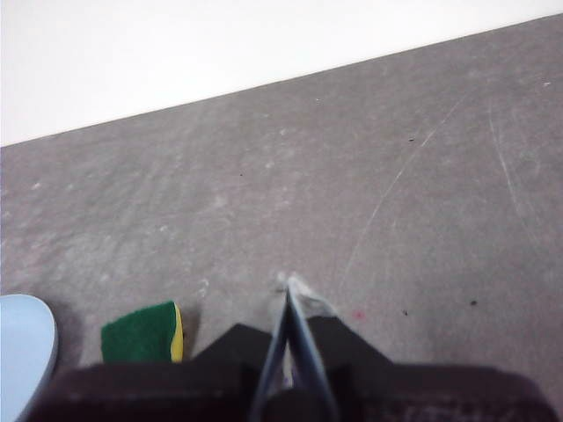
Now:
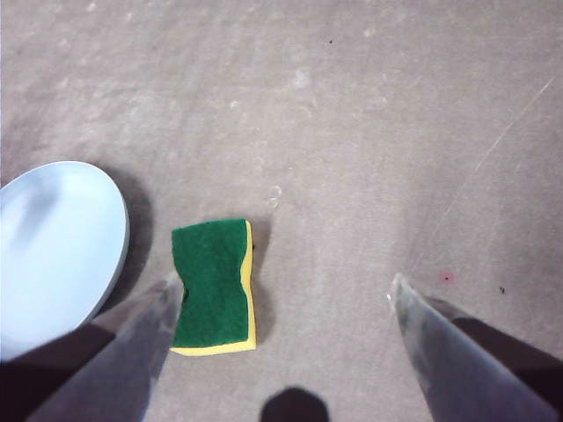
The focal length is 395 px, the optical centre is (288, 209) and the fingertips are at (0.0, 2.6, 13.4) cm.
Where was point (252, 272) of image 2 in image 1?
[183, 356]
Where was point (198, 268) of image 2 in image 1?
[127, 352]
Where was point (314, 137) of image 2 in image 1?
[234, 237]
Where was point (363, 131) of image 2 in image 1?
[274, 225]
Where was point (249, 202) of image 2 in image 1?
[178, 297]
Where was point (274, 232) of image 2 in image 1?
[203, 317]
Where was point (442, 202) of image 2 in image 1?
[343, 260]
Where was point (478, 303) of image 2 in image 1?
[388, 329]
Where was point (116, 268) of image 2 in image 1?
[41, 379]
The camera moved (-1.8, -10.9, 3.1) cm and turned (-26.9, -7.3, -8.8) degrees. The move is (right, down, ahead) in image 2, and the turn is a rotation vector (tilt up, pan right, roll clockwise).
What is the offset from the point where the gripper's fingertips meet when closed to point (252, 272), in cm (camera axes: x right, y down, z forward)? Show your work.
Match in image 1: (183, 356)
Lens distortion: small
Corrected for the turn = (183, 356) rotated by (26.9, 7.3, 8.8) degrees = (234, 151)
Parallax in y = 151 - 272 = -121 px
Pixels from centre = 151 - 209 = -58 px
Depth = (focal length * move down - pixels from centre * move ahead) / parallax = (395 * (-10.9) - (-58) * 3.1) / (-121) = (-4305.5 - (-179.8)) / (-121) = -4125.7 / (-121) = 34.1 cm
Right of the camera = (x - centre x) * depth / focal length = (252 - 288) * 34.1 / 395 = -3.1 cm
Down from the camera = (y - centre y) * depth / focal length = (272 - 209) * 34.1 / 395 = 5.4 cm
From the fingertips = (right, down, depth) - fingertips = (-3.1, 5.4, 34.1) - (0.0, 2.6, 13.4) = (-3.1, 2.8, 20.7) cm
Would the fingertips close on that exact spot? no
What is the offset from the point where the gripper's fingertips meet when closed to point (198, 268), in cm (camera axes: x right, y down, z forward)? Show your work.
Match in image 1: (127, 352)
Lens distortion: small
Corrected for the turn = (127, 352) rotated by (26.9, 7.3, 8.8) degrees = (184, 139)
Parallax in y = 139 - 268 = -129 px
Pixels from centre = 139 - 209 = -70 px
Depth = (focal length * move down - pixels from centre * move ahead) / parallax = (395 * (-10.9) - (-70) * 3.1) / (-129) = (-4305.5 - (-217)) / (-129) = -4088.5 / (-129) = 31.7 cm
Right of the camera = (x - centre x) * depth / focal length = (198 - 288) * 31.7 / 395 = -7.2 cm
Down from the camera = (y - centre y) * depth / focal length = (268 - 209) * 31.7 / 395 = 4.7 cm
From the fingertips = (right, down, depth) - fingertips = (-7.2, 4.7, 31.7) - (0.0, 2.6, 13.4) = (-7.2, 2.1, 18.3) cm
Would the fingertips close on that exact spot? no
